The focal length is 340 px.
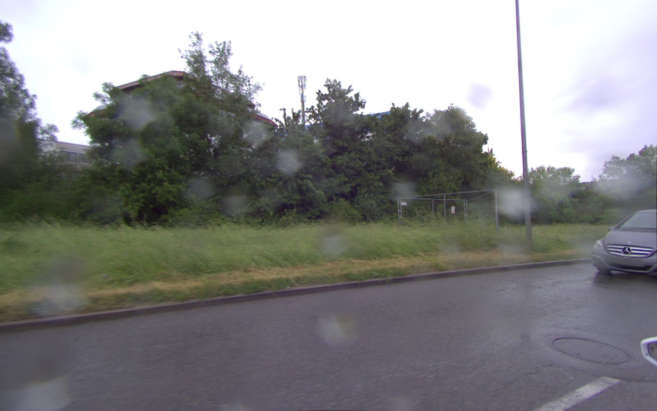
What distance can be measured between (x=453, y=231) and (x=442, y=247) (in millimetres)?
1021

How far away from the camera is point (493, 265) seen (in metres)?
8.15

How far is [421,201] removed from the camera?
80.7 feet

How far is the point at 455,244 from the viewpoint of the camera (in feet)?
31.7

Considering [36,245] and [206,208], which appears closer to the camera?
[36,245]

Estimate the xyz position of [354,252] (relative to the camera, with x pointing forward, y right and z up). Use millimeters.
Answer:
(7920, 554, -1001)

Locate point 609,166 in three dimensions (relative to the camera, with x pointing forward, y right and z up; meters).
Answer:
(51.07, 42.16, 5.97)

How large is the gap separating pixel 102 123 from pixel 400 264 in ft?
55.7

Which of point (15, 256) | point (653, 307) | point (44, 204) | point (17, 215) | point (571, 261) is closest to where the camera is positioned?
point (15, 256)

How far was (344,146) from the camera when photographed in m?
26.8

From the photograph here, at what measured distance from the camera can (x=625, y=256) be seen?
8088mm

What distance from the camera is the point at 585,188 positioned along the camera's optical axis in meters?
59.0

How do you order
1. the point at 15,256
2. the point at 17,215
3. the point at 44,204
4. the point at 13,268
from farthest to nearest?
the point at 44,204 > the point at 17,215 > the point at 15,256 > the point at 13,268

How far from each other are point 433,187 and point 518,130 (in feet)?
49.8

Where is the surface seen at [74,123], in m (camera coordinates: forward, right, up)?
(17.00, -12.93, 4.12)

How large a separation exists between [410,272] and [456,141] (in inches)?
952

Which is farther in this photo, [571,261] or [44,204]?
[44,204]

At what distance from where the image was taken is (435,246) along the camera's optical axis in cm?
914

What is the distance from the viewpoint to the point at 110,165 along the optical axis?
17.7 meters

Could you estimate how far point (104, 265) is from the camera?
236 inches

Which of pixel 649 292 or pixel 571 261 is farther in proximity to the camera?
pixel 571 261

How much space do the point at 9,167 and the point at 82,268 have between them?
22294 mm

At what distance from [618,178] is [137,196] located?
202 feet
